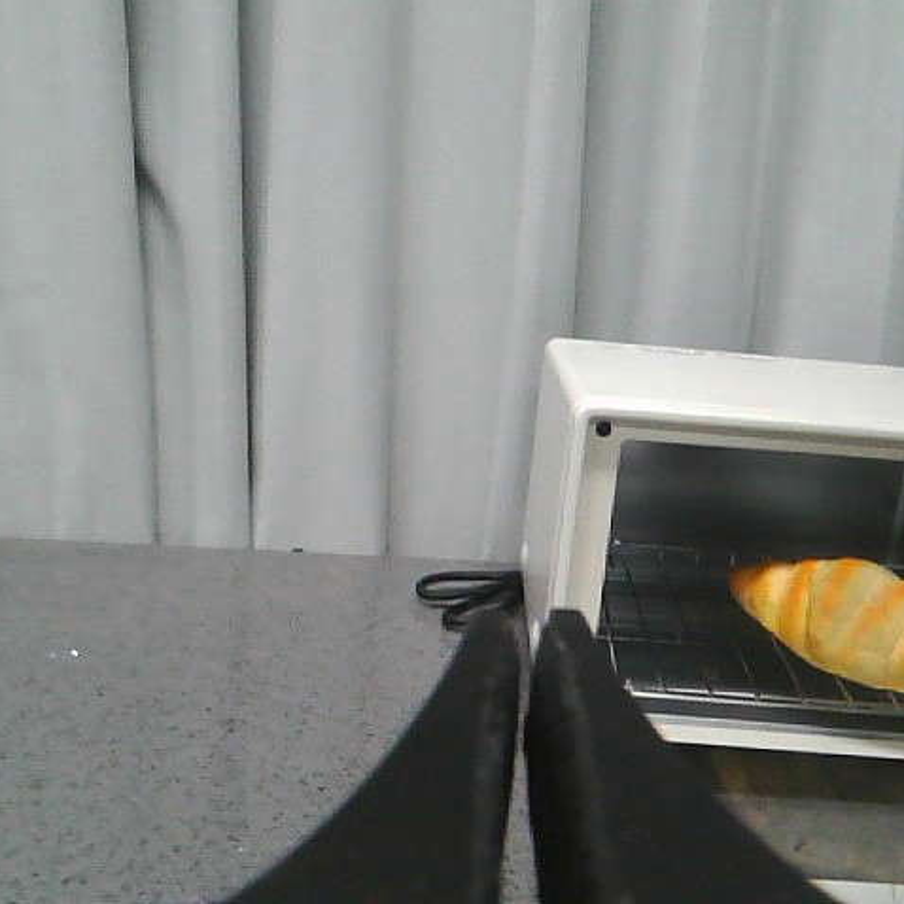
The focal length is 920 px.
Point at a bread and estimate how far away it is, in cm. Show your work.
Position in the image: (859, 621)
Edge pixels: (865, 683), (903, 580)
Apparent size = √((903 − 865)² + (683 − 580)²) = 110 px
True size ≈ 5.6 cm
Distance from the camera = focal length × true size ÷ apparent size = 920 × 5.6 ÷ 110 = 46.8 cm
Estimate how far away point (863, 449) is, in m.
0.470
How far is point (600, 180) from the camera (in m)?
0.724
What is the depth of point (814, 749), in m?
0.470
